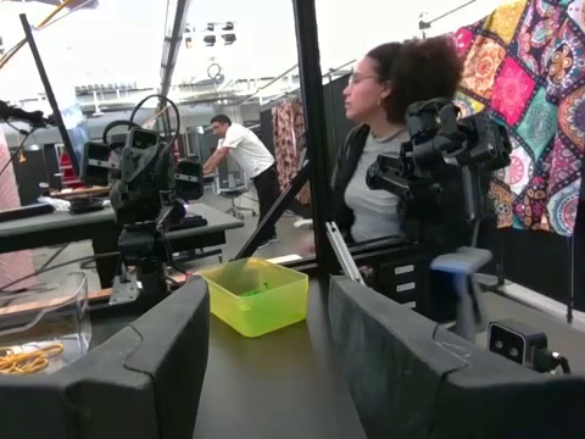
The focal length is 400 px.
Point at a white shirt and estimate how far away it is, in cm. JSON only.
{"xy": [249, 151], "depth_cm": 455.2}
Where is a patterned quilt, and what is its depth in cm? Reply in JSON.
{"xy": [528, 49], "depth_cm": 209.6}
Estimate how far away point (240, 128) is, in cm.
452.0
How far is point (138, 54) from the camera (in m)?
4.633
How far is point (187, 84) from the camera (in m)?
4.948
